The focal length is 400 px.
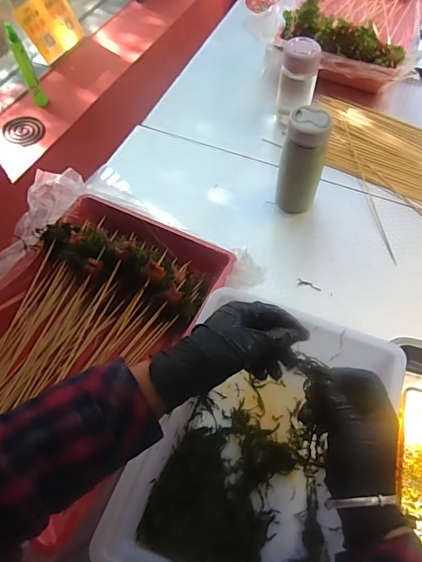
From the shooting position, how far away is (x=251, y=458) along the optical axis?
1.507 feet

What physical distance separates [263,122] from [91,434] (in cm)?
66.4

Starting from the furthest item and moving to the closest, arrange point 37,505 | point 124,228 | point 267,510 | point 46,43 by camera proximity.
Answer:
point 46,43
point 124,228
point 267,510
point 37,505

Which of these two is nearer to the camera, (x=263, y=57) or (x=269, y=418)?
(x=269, y=418)

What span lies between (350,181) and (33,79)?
0.93 metres

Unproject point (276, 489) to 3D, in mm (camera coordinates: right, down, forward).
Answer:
(78, 245, 447)

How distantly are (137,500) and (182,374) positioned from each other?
18.6cm

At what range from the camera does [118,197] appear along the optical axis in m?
0.62

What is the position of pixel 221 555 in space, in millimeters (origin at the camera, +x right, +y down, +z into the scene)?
(12, 288, 401)

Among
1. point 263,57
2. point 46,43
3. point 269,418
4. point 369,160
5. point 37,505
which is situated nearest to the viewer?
point 37,505

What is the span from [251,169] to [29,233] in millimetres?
378

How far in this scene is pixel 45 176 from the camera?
0.61 metres

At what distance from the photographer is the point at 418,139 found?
74.8 centimetres

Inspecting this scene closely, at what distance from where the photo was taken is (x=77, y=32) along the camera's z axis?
133.9 cm

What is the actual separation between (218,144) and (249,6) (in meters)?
0.47

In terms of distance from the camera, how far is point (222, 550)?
40.3cm

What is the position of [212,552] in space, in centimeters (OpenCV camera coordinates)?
(0.3, 28.5, 40.4)

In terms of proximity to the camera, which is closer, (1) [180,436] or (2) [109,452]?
(2) [109,452]

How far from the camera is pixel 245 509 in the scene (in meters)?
0.42

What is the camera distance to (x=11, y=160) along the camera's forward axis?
41.99 inches

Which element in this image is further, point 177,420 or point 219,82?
point 219,82

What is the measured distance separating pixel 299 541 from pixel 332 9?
1.04m

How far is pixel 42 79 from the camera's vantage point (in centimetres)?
124.0
